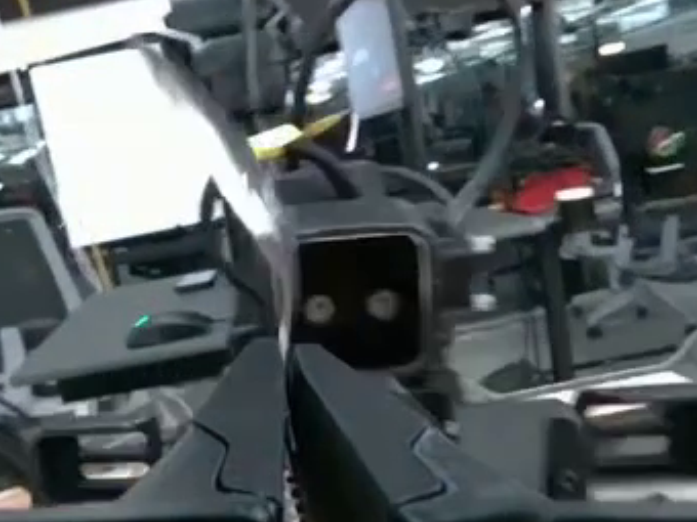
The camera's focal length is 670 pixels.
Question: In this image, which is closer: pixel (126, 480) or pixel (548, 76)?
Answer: pixel (126, 480)

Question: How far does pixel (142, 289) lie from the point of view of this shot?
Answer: 1376 millimetres

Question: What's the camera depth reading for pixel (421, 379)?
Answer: 198 millimetres

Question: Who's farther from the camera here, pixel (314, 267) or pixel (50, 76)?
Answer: pixel (50, 76)

